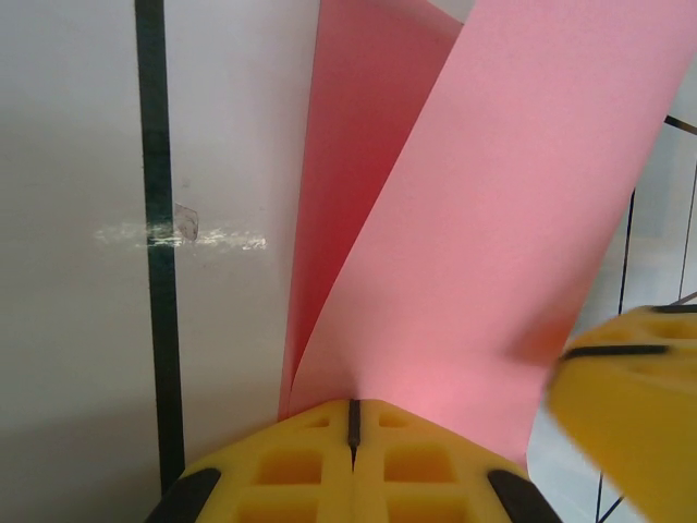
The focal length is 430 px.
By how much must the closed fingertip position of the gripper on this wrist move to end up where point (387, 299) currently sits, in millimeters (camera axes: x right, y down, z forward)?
(8, -26, 3)

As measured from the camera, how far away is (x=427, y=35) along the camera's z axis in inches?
3.79

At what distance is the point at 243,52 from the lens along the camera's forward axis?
7.0 centimetres

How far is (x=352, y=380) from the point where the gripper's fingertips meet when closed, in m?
0.009

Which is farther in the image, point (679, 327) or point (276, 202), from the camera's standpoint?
point (679, 327)

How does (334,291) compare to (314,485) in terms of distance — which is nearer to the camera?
(314,485)

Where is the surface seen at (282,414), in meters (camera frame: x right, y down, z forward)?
(-0.013, 0.030, 0.084)

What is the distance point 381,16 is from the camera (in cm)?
8.7

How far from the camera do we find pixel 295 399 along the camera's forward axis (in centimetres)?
8.6

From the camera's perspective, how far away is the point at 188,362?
2.79 inches

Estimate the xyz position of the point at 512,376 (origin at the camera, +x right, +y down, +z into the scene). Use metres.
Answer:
(0.052, 0.035, 0.133)

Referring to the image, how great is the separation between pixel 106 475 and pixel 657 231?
251mm

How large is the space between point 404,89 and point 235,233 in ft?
0.164

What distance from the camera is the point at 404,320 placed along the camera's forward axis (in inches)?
3.97

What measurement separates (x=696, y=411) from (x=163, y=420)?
9.3 cm

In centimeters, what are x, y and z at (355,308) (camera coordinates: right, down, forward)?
(0.2, 1.0, 9.2)

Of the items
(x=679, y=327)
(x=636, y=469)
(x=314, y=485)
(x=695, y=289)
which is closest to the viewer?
(x=314, y=485)

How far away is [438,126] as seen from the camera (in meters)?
0.097

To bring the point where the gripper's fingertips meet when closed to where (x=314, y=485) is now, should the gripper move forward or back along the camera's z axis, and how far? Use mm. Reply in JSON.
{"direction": "back", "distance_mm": 33}

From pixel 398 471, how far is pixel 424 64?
0.084 m

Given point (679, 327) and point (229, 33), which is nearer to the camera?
point (229, 33)

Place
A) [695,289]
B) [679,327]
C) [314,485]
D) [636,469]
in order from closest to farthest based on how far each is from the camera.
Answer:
1. [314,485]
2. [636,469]
3. [679,327]
4. [695,289]

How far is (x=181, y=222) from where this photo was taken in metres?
0.067

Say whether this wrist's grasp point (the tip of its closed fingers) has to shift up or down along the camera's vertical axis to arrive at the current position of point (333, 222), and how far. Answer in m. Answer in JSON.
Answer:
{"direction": "up", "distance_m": 0.042}

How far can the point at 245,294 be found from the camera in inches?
2.99

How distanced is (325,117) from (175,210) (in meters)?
0.033

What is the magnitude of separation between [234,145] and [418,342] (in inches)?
2.48
